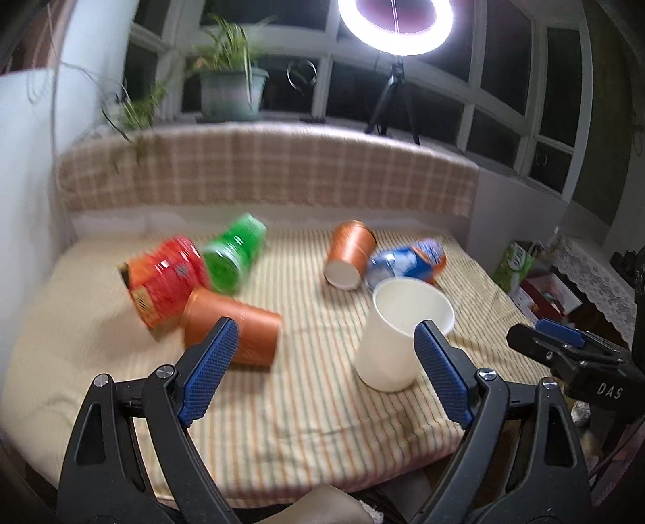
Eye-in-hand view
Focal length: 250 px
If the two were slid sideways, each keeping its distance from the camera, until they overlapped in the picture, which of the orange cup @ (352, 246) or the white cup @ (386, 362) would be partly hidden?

the orange cup

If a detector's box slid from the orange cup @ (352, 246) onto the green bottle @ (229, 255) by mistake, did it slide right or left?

left

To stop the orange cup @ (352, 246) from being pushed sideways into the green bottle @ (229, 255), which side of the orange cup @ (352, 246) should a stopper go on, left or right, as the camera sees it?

left

